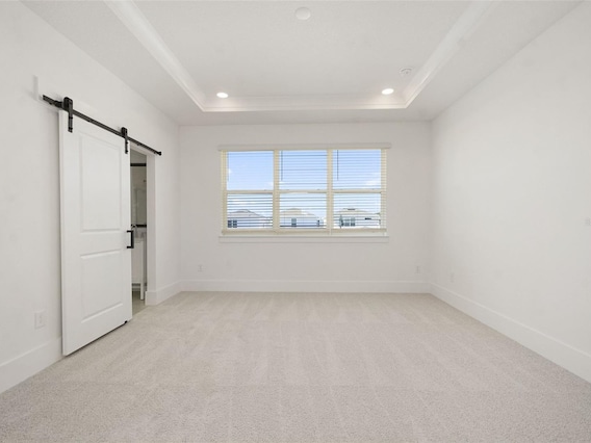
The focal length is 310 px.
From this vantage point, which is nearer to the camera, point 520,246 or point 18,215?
point 18,215

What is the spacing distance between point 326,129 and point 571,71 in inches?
120

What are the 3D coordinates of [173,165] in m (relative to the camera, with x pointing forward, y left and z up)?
(4.73, 1.92, 0.87)

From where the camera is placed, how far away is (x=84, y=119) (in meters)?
2.67

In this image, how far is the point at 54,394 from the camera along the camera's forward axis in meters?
1.92

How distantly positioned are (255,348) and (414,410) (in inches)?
53.0

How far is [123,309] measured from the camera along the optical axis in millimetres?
3250

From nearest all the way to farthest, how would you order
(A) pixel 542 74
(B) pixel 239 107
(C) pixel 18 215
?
(C) pixel 18 215 < (A) pixel 542 74 < (B) pixel 239 107

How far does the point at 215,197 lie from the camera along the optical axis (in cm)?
496

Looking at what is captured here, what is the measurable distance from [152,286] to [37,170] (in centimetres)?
227

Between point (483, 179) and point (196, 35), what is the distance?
3.32 metres

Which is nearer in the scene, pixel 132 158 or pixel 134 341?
pixel 134 341

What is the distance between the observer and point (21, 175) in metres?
2.12

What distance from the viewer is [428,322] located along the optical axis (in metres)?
3.40

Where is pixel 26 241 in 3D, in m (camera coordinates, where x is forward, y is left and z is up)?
(2.16, 1.94, -0.15)

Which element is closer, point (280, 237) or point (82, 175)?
point (82, 175)

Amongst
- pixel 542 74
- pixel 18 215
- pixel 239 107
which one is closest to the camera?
pixel 18 215

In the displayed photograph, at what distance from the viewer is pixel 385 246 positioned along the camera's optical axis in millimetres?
4883

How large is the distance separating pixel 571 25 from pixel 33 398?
4.53 m

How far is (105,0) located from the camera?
2.18m

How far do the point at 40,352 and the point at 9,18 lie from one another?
2.39 metres

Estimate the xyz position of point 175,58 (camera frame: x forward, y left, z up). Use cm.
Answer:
(317, 126, 170)

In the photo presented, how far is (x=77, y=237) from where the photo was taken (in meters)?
2.59
